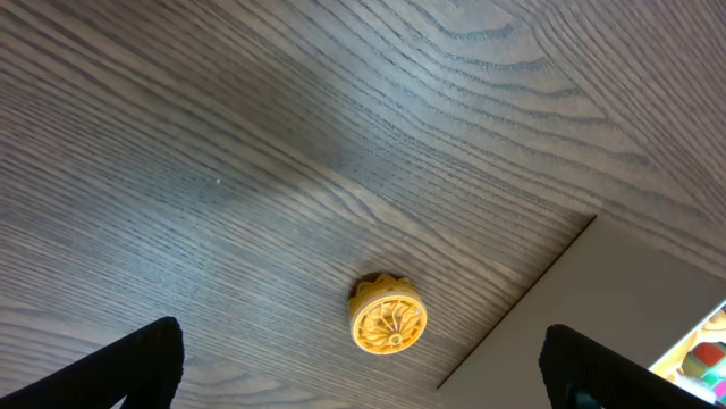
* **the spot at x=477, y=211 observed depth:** 24.6 centimeters.
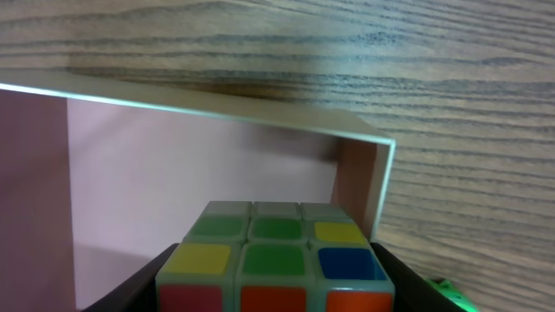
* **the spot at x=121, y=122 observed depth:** 19.2 centimeters.
